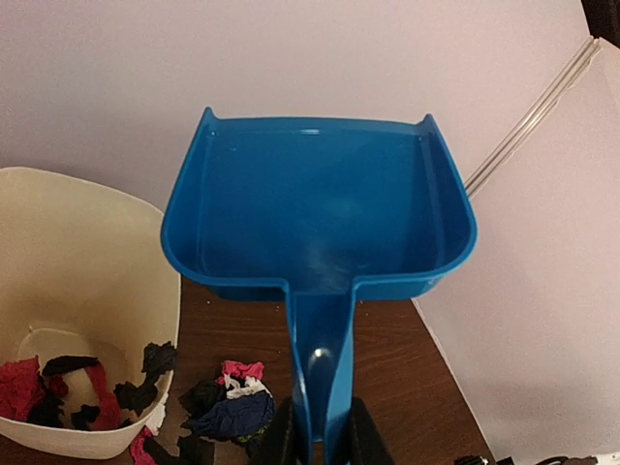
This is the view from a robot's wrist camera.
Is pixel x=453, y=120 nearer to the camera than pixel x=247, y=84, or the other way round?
pixel x=247, y=84
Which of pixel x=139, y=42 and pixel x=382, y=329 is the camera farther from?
pixel x=382, y=329
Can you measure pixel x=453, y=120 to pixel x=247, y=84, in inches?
18.6
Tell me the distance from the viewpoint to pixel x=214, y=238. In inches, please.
5.4
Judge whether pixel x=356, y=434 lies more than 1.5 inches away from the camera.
Yes
